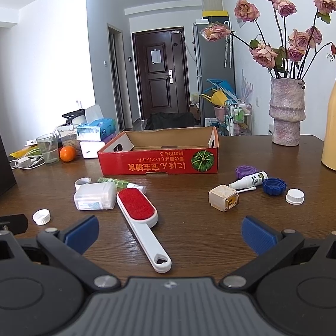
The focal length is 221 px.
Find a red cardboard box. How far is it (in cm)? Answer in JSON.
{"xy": [159, 162], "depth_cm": 56.9}
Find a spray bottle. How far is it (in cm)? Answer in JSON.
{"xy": [249, 181], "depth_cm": 46.0}
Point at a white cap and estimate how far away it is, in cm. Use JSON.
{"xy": [41, 216], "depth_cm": 40.3}
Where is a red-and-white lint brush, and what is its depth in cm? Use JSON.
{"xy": [141, 218], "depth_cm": 36.8}
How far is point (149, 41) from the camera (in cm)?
438.5
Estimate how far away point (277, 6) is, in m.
0.428
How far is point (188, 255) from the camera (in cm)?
31.4
